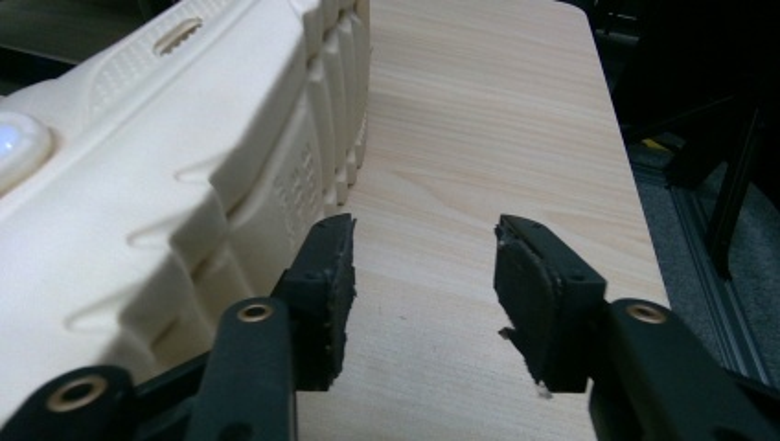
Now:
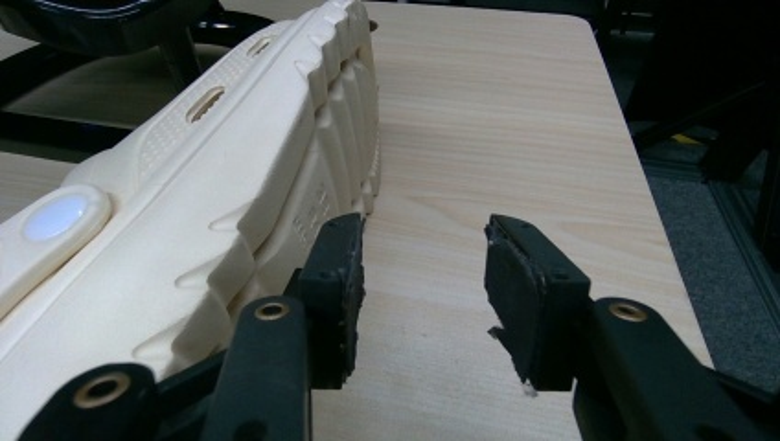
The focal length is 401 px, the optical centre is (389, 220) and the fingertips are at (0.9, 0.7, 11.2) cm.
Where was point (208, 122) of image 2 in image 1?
[181, 56]
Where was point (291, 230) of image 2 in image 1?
[271, 192]
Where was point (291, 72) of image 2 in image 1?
[284, 9]
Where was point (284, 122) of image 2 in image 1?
[272, 63]
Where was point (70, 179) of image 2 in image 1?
[3, 106]
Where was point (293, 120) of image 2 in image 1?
[283, 63]
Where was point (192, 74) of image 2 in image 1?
[162, 5]
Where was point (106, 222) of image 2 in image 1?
[43, 161]
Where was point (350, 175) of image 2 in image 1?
[336, 140]
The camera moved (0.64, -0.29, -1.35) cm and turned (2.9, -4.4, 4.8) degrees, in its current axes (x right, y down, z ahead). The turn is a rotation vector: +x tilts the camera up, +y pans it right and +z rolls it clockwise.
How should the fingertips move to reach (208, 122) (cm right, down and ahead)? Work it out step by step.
In image 1: (181, 56)
Lens distortion: small
With the camera's turn undone = (181, 56) rotated by (-2.9, 4.4, -4.8) degrees = (211, 100)
Shift in y = 100 - 122 = -22 px
Pixels from centre = 100 - 220 = -120 px
Depth = (focal length * move down - pixels from centre * move ahead) / shift = (401 * (-0.29) - (-120) * (-1.35)) / (-22) = (-116.29 - 162) / (-22) = -278.29 / (-22) = 12.6 cm
Right of the camera = (x - centre x) * depth / focal length = (208 - 389) * 12.6 / 401 = -5.7 cm
Down from the camera = (y - centre y) * depth / focal length = (122 - 220) * 12.6 / 401 = -3.1 cm
From the fingertips = (right, down, depth) - fingertips = (-5.7, -3.1, 12.6) - (0.9, 0.7, 11.2) = (-6.6, -3.8, 1.4) cm
Between the fingers? no
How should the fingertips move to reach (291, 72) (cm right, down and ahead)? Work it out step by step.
In image 1: (284, 9)
Lens distortion: small
With the camera's turn undone = (284, 9) rotated by (-2.9, 4.4, -4.8) degrees = (303, 46)
Shift in y = 46 - 72 = -26 px
Pixels from centre = 46 - 220 = -174 px
Depth = (focal length * move down - pixels from centre * move ahead) / shift = (401 * (-0.29) - (-174) * (-1.35)) / (-26) = (-116.29 - 234.9) / (-26) = -351.19 / (-26) = 13.5 cm
Right of the camera = (x - centre x) * depth / focal length = (291 - 389) * 13.5 / 401 = -3.3 cm
Down from the camera = (y - centre y) * depth / focal length = (72 - 220) * 13.5 / 401 = -5.0 cm
From the fingertips = (right, down, depth) - fingertips = (-3.3, -5.0, 13.5) - (0.9, 0.7, 11.2) = (-4.2, -5.7, 2.3) cm
Between the fingers? no
